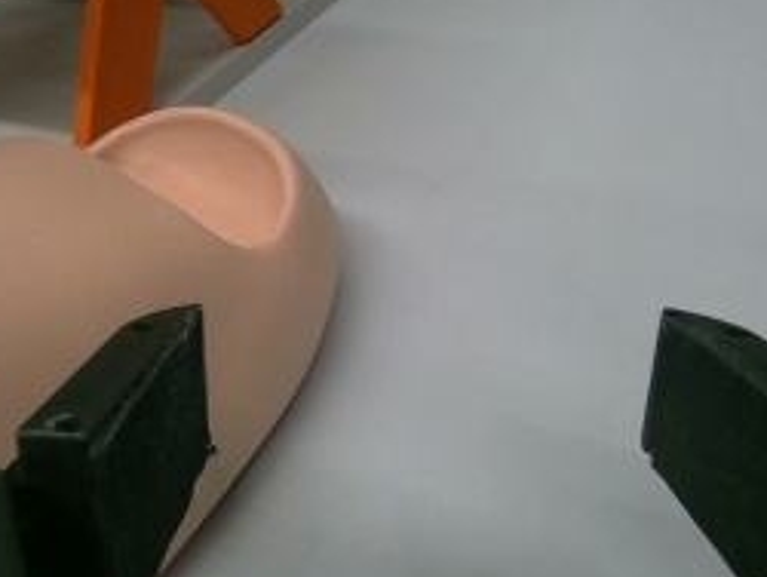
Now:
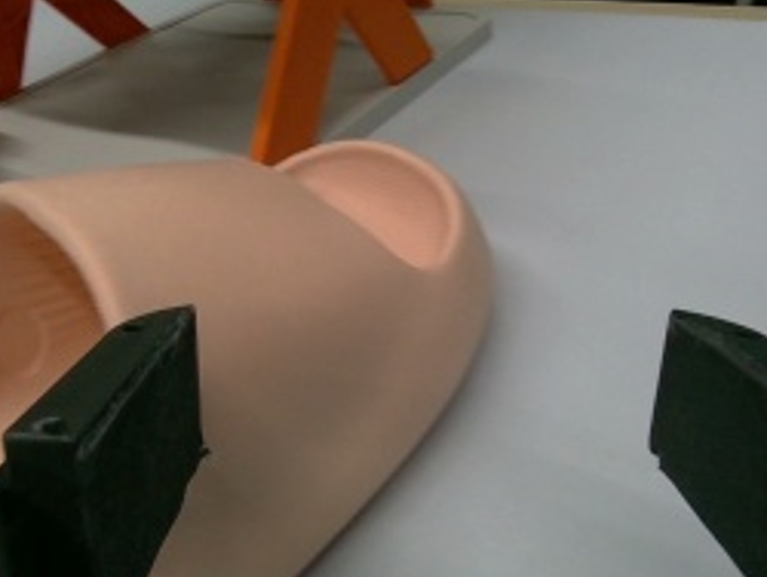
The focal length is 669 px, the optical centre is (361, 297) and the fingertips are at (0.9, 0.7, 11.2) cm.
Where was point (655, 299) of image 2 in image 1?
[519, 251]
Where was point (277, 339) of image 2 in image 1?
[62, 348]
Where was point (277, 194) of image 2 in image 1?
[72, 180]
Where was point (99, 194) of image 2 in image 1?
out of view
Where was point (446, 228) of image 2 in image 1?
[281, 200]
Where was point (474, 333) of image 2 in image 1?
[319, 311]
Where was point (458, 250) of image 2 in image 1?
[294, 223]
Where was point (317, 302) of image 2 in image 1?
[114, 299]
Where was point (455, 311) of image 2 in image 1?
[293, 291]
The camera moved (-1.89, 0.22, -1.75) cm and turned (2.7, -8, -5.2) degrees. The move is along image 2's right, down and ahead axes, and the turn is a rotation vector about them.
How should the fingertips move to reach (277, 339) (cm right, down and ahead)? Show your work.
Same point in image 1: (62, 348)
Lens distortion: small
Corrected for the turn = (62, 348) rotated by (-2.7, 8, 5.2) degrees = (163, 354)
Disparity in x = 163 − 277 = -114 px
Pixels from centre = 163 − 361 = -198 px
Depth = (focal length × move right − pixels from centre × move ahead) ÷ disparity = (669 × (-1.89) − (-198) × (-1.75)) ÷ (-114) = (-1264.41 − 346.5) ÷ (-114) = -1610.91 ÷ (-114) = 14.1 cm
Right of the camera = (x − centre x) × depth ÷ focal length = (277 − 361) × 14.1 ÷ 669 = -1.8 cm
Down from the camera = (y − centre y) × depth ÷ focal length = (339 − 297) × 14.1 ÷ 669 = 0.9 cm
From the fingertips = (right, down, depth) − fingertips = (-1.8, 0.9, 14.1) − (0.9, 0.7, 11.2) = (-2.7, 0.2, 2.9) cm
If I closed now, would that point be between the fingertips? no
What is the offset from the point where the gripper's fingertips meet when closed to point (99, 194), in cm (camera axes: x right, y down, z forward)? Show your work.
Same point in image 1: out of view, so can't triangulate
Depth by eye ≈ 14.1 cm
Right of the camera = (x − centre x) × depth ÷ focal length = (99 − 361) × 14.1 ÷ 669 = -5.5 cm
Down from the camera = (y − centre y) × depth ÷ focal length = (194 − 297) × 14.1 ÷ 669 = -2.2 cm
From the fingertips = (right, down, depth) − fingertips = (-5.5, -2.2, 14.1) − (0.9, 0.7, 11.2) = (-6.4, -2.9, 2.9) cm
If I closed now, would that point be between the fingertips? no
